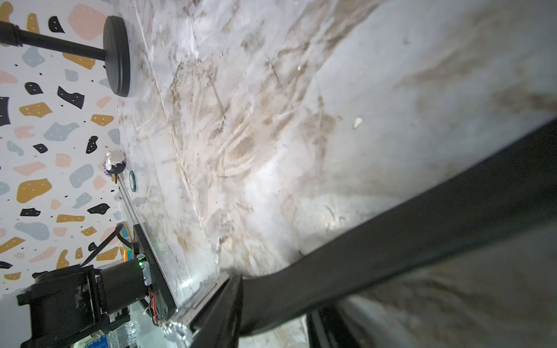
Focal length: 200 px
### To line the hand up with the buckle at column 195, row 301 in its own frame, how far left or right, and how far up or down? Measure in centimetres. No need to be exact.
left by 5 centimetres / down by 4 centimetres

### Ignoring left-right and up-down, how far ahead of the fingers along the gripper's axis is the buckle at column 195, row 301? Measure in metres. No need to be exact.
roughly 0.02 metres

